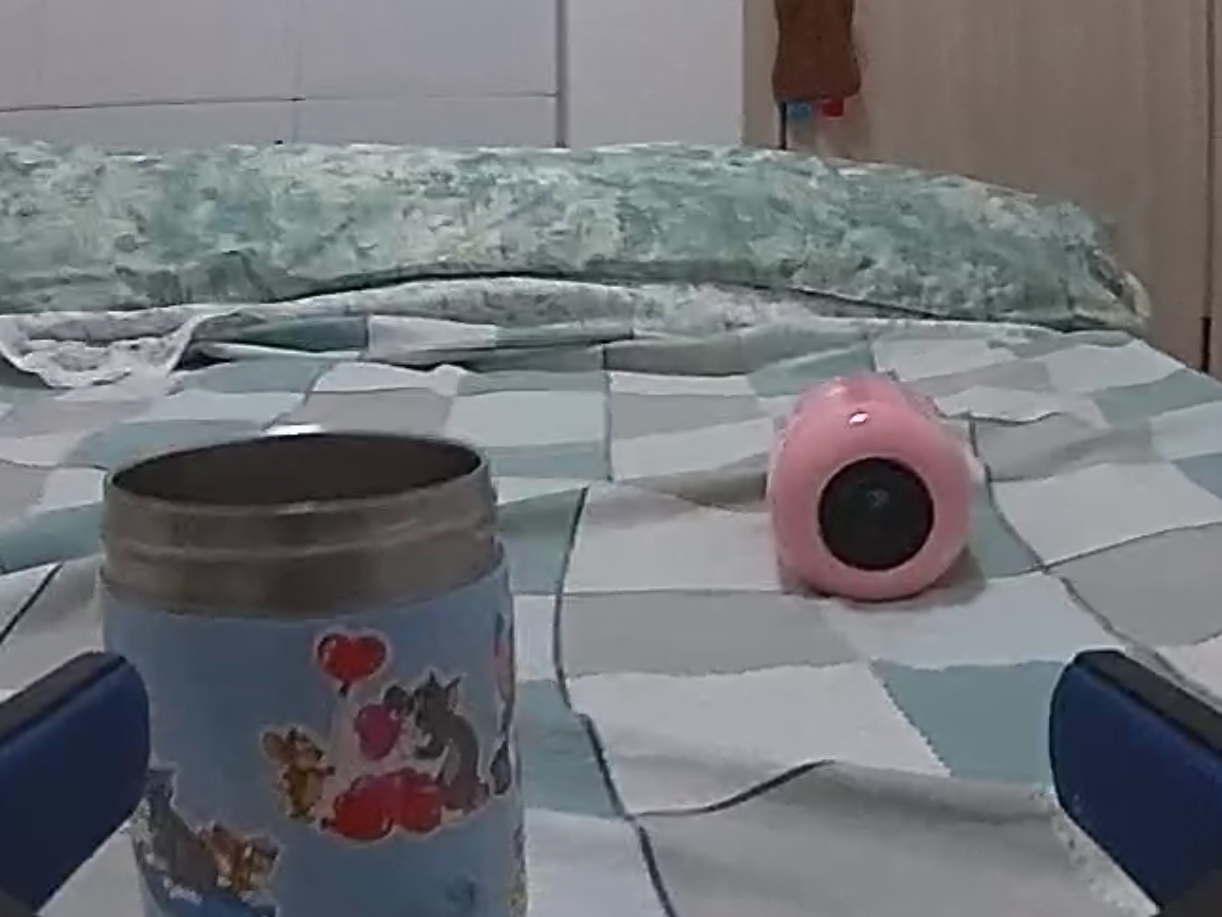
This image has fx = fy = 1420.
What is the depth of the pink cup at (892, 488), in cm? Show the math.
Actual span ≈ 8.0 cm
Edges: (769, 488), (972, 488)
Apparent span = 972 − 769 = 203 px
Depth = focal length × actual span / apparent span = 1420 × 8.0 / 203 = 56.0 cm
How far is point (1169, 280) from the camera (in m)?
2.407
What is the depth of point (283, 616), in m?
0.236
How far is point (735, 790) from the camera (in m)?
0.352
